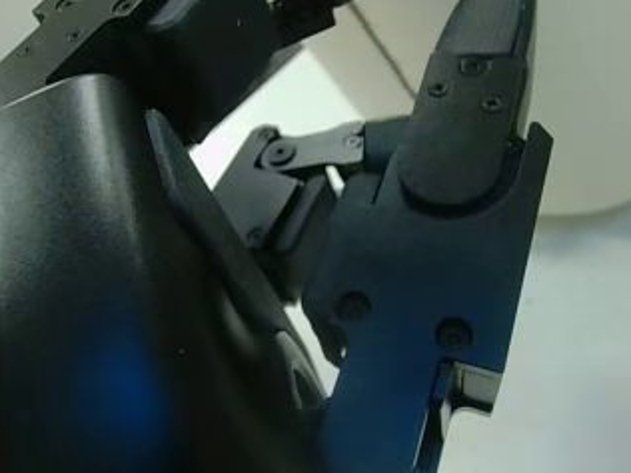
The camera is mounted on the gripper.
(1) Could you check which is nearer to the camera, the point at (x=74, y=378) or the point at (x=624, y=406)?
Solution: The point at (x=74, y=378).
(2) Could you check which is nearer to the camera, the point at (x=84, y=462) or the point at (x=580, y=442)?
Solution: The point at (x=84, y=462).
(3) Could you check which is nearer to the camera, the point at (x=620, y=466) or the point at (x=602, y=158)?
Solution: The point at (x=620, y=466).
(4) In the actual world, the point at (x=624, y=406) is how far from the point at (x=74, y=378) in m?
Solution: 0.138 meters.
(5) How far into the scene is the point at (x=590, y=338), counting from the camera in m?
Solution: 0.163 meters.
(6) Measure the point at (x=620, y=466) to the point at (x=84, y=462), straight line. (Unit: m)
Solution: 0.131 meters.
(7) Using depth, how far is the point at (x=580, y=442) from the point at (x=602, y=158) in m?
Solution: 0.082 meters.
